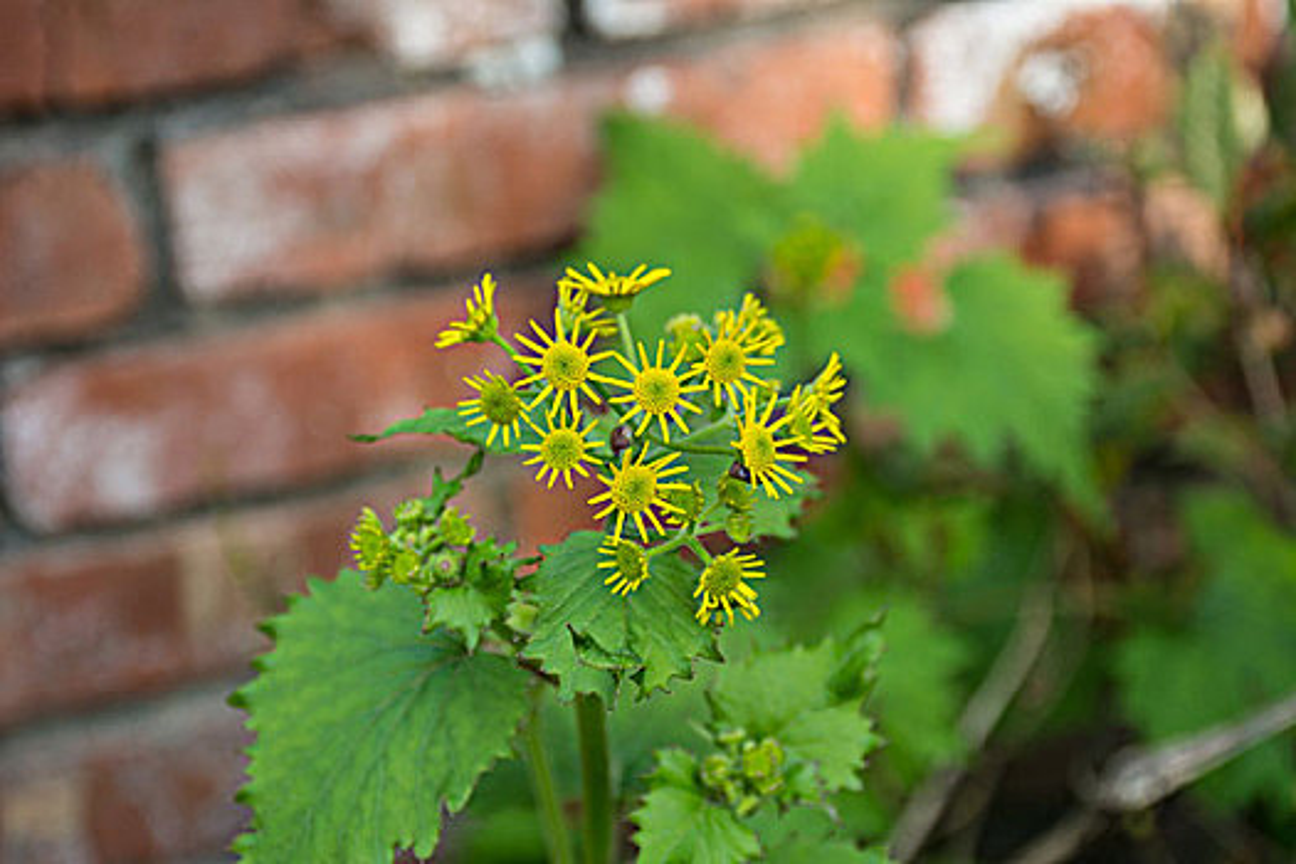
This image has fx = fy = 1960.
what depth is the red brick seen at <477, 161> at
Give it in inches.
23.7 in or so.
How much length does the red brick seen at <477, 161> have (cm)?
Best guess, 22.3 cm.
